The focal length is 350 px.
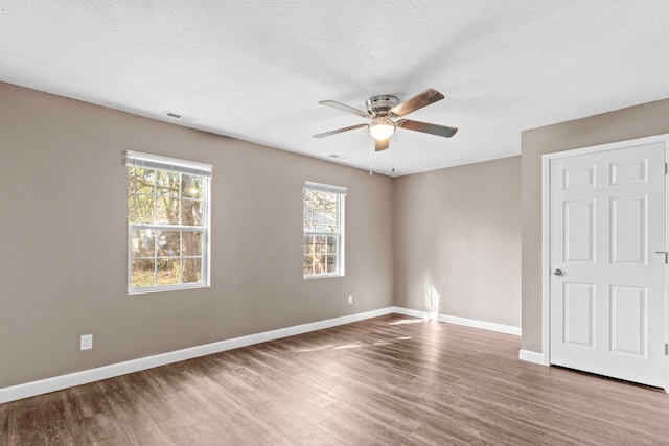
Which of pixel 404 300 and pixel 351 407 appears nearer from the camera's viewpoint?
pixel 351 407

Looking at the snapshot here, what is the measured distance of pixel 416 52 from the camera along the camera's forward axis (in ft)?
7.60

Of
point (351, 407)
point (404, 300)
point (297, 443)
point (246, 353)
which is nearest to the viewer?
point (297, 443)

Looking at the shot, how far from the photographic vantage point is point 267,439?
2.26 m

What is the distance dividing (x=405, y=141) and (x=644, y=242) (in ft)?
8.29

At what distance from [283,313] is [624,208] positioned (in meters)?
3.90

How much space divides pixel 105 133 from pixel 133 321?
5.96 feet

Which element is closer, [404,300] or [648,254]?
[648,254]

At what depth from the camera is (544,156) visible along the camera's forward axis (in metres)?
3.75

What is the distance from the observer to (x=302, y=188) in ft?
16.4

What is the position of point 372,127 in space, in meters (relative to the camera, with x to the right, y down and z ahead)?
(0.31, -0.79, 2.90)

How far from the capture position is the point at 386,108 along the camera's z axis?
9.66ft

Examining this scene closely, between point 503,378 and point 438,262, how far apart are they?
264 cm

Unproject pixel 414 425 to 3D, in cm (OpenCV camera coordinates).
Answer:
(55, 140, 242)

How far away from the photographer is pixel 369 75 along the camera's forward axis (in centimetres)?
264

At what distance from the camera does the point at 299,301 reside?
4887mm

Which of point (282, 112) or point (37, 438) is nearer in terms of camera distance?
point (37, 438)

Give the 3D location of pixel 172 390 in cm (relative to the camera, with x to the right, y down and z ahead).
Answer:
(-137, 142, 298)

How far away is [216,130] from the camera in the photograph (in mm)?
3967

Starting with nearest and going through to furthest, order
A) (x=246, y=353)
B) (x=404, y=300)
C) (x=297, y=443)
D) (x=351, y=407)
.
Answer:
1. (x=297, y=443)
2. (x=351, y=407)
3. (x=246, y=353)
4. (x=404, y=300)

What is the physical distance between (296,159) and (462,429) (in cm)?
372

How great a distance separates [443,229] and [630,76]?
11.1 feet

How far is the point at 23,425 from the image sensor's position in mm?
2406
